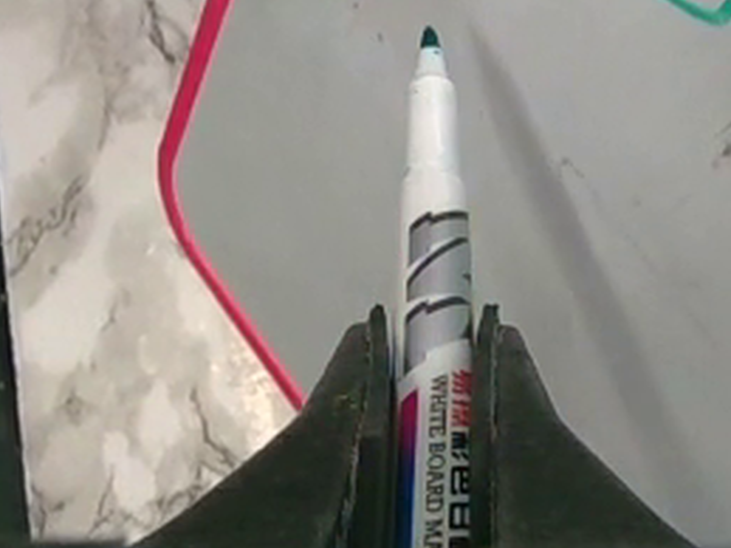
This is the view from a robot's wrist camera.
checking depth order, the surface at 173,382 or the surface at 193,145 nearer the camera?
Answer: surface at 193,145
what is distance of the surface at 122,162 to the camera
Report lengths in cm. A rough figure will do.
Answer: 41
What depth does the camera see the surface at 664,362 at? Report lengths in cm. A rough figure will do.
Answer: 20
